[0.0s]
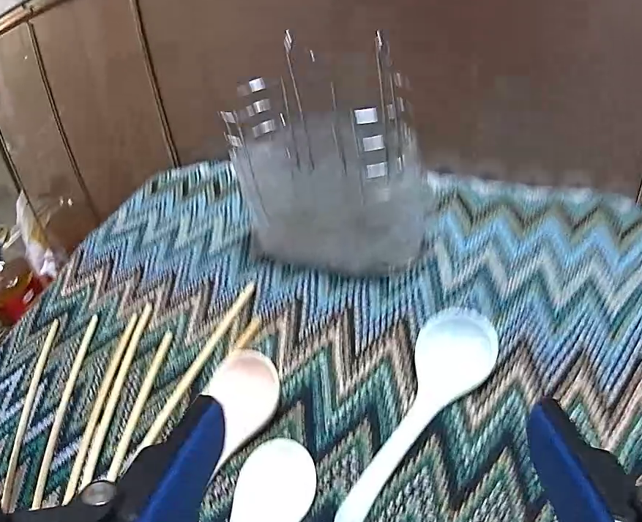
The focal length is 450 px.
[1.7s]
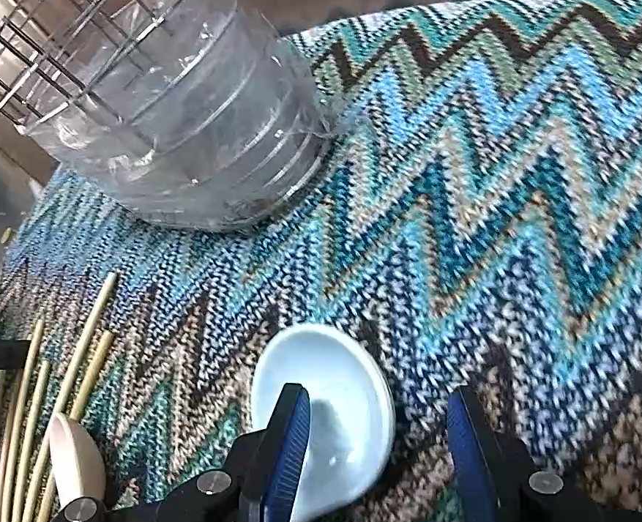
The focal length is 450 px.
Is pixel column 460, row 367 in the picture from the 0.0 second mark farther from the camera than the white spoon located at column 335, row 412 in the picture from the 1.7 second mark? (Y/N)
Y

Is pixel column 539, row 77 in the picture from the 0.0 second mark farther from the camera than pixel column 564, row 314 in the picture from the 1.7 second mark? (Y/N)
Y

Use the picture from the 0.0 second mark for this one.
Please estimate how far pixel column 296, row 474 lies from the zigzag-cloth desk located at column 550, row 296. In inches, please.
8.8

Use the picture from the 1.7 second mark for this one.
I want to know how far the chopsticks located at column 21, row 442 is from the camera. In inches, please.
9.3

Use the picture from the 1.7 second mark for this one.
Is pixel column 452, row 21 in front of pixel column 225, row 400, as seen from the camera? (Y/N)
N

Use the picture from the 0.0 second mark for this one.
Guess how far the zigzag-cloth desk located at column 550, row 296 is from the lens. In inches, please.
12.2

